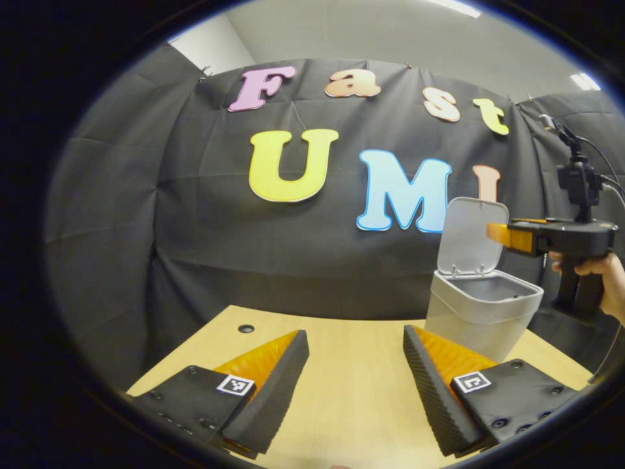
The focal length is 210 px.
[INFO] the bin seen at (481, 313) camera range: 10 in.
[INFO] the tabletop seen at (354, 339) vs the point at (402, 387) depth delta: 10 in.
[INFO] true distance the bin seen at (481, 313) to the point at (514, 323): 4 in.
